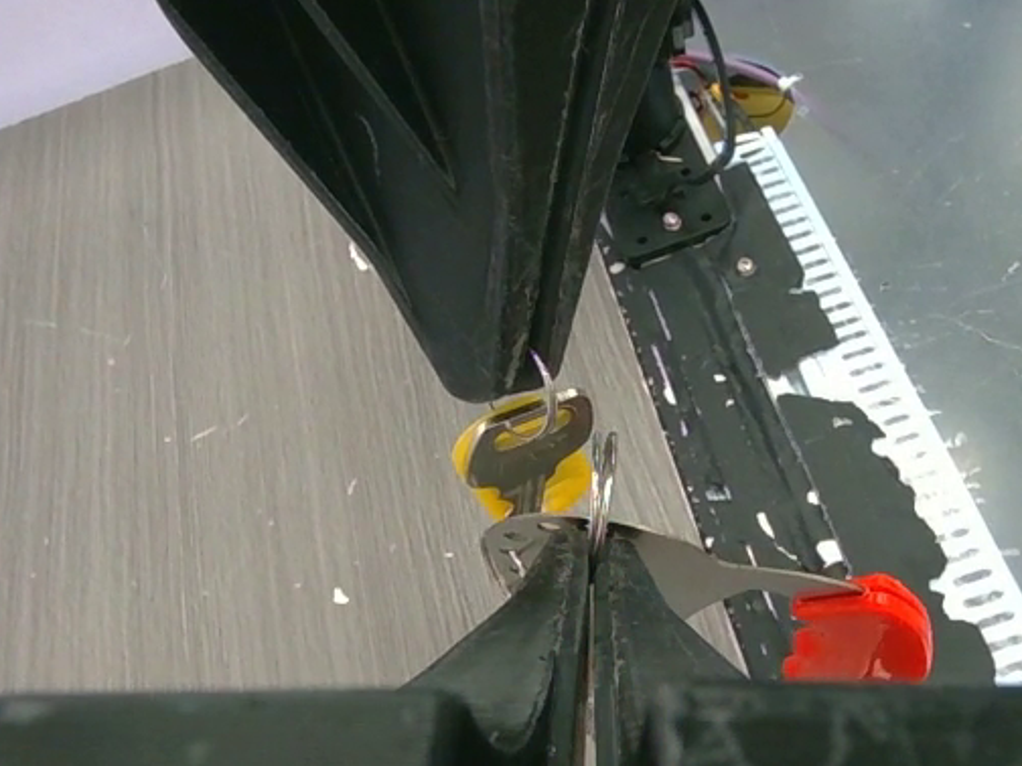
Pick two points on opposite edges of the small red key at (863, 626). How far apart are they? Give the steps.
Physical span: about 2.7 cm
Endpoints: (802, 626), (932, 628)
Apparent span = sqrt((932 - 802)^2 + (628 - 626)^2) = 130 px
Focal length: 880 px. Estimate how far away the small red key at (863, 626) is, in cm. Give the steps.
Distance = focal length * physical span / apparent span = 880 * 2.7 / 130 = 18.3 cm
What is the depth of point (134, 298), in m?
0.604
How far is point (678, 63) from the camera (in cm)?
57.7
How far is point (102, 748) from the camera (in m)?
0.033
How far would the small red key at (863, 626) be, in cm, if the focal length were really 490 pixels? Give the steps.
Distance = focal length * physical span / apparent span = 490 * 2.7 / 130 = 10.2 cm
